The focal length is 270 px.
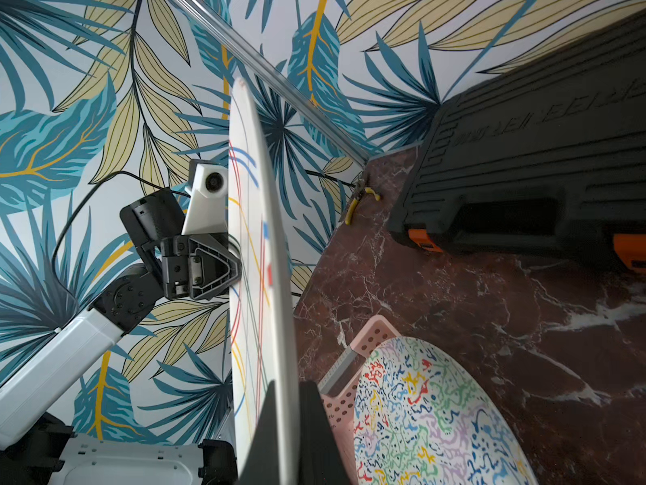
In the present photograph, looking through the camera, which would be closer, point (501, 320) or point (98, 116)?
point (501, 320)

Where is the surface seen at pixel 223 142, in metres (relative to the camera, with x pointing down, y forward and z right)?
(-0.250, 0.697, -0.270)

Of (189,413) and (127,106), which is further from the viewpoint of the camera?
(189,413)

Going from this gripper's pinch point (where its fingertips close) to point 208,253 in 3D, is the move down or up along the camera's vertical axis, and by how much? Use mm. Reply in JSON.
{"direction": "up", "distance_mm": 39}

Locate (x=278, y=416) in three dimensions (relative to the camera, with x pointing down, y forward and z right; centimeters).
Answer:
(4.1, 6.9, -1.2)

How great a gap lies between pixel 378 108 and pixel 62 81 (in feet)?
2.347

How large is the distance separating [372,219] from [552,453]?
47.4 centimetres

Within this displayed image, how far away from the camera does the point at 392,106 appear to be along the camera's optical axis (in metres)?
0.663

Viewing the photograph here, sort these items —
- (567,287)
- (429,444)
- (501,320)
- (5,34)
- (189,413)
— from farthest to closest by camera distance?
(189,413), (5,34), (501,320), (567,287), (429,444)

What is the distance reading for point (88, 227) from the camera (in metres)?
0.560

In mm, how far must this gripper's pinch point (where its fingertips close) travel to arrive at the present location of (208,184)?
248

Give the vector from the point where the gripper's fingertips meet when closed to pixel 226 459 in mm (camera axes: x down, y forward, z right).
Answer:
(279, 336, -148)

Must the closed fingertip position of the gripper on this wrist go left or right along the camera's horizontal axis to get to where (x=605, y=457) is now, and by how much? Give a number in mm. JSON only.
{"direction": "right", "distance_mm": 240}

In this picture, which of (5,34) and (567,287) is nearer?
(567,287)

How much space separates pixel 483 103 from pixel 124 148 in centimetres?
72.7

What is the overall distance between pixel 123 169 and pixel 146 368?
46.4cm

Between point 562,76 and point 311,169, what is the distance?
1.873 ft

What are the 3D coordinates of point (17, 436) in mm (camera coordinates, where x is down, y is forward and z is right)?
(214, 282, -361)

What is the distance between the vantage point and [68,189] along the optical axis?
1.761 ft

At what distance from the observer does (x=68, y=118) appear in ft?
1.733

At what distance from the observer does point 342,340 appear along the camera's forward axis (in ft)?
1.814

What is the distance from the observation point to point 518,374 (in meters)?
0.325

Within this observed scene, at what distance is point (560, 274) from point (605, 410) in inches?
5.05

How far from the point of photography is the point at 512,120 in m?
0.399

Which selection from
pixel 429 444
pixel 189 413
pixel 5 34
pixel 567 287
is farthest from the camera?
pixel 189 413

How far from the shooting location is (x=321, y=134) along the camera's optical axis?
84.4 cm

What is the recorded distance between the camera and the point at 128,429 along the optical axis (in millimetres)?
635
